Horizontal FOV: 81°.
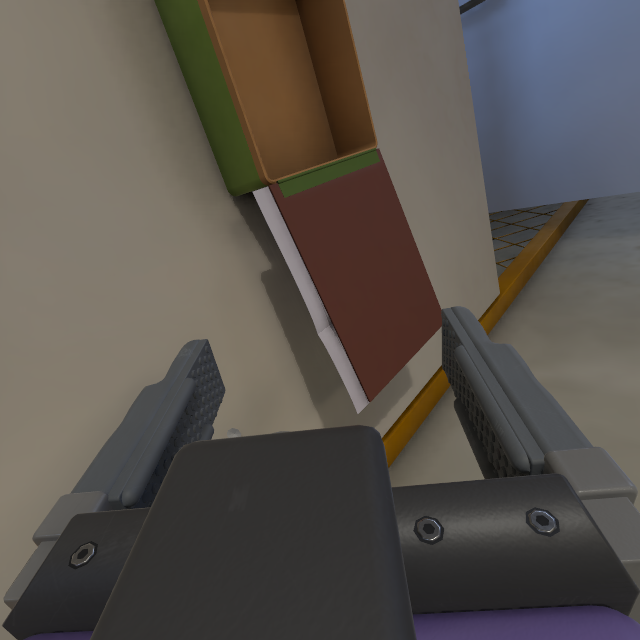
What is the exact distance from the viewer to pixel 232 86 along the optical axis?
211mm

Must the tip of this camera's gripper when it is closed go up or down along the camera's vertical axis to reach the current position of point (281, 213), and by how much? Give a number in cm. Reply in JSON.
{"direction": "up", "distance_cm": 8.0}

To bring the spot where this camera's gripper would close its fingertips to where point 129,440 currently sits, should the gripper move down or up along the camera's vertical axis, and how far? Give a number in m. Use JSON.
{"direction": "down", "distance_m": 0.021}

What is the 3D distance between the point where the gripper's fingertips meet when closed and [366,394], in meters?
0.12

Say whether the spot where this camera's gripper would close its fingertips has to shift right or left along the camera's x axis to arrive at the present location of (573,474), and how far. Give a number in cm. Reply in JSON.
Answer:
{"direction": "right", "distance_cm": 4.8}

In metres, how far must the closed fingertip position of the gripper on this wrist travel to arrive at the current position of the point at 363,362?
0.11

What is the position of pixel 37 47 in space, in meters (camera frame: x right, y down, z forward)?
(-0.138, -0.134, 0.183)

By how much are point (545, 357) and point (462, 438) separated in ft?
0.60

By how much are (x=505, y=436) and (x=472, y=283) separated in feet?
1.64

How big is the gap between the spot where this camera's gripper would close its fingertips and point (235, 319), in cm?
12.9

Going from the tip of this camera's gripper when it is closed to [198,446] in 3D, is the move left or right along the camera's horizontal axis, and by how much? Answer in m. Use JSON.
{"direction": "left", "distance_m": 0.021}

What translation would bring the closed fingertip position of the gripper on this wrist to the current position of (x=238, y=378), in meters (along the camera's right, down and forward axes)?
(-0.062, 0.029, 0.116)

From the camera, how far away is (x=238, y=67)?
0.848 ft

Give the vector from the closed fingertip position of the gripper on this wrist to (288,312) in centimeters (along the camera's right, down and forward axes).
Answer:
(-2.8, -2.0, 14.7)

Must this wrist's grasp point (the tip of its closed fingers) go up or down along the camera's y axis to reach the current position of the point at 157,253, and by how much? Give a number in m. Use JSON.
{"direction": "up", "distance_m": 0.054}

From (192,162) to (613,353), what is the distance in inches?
20.66

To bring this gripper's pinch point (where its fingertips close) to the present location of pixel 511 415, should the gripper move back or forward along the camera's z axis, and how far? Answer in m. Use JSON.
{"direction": "back", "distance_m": 0.065}

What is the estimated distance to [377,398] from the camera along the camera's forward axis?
39.7 centimetres

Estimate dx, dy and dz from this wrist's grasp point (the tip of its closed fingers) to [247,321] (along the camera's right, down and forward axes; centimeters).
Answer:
(-5.6, -1.2, 11.9)

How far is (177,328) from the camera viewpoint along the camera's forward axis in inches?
9.44
